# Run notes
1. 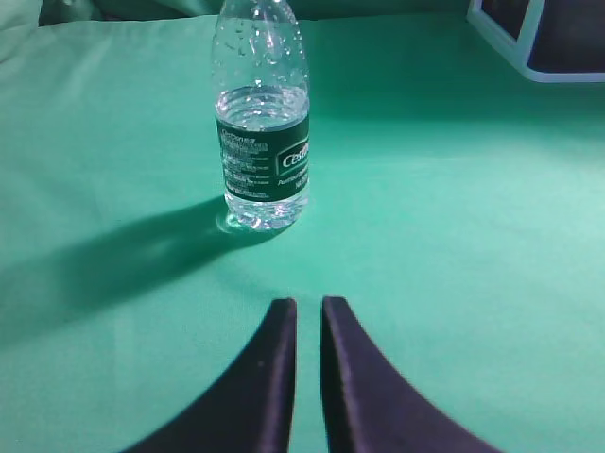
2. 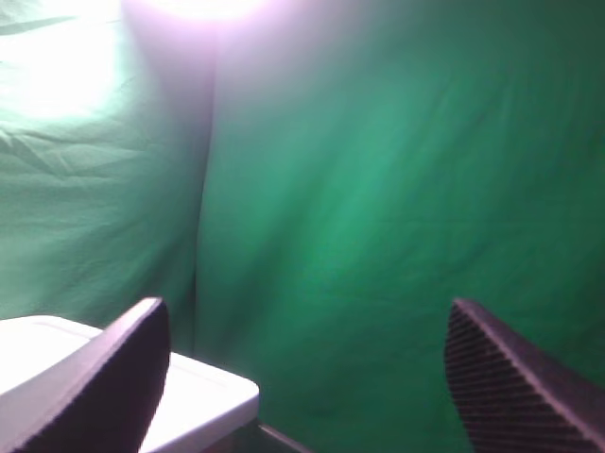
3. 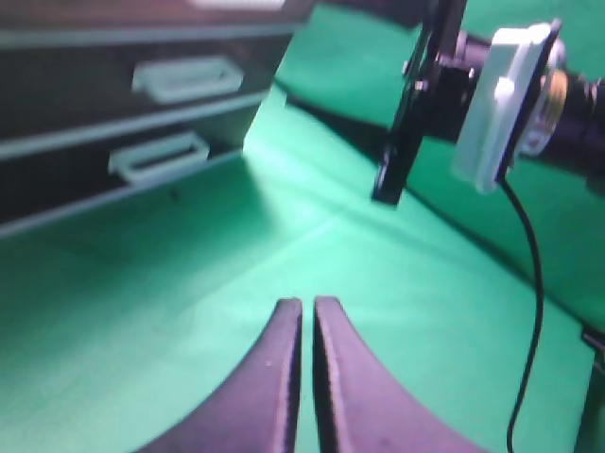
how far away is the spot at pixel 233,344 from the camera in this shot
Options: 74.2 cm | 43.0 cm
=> 43.0 cm
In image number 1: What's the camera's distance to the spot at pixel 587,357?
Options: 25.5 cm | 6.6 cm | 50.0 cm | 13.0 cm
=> 25.5 cm
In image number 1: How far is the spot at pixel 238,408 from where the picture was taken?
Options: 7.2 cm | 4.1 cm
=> 7.2 cm
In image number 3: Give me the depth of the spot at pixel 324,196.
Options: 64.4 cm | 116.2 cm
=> 64.4 cm
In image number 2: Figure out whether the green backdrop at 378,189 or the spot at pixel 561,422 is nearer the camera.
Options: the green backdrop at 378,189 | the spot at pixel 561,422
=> the spot at pixel 561,422
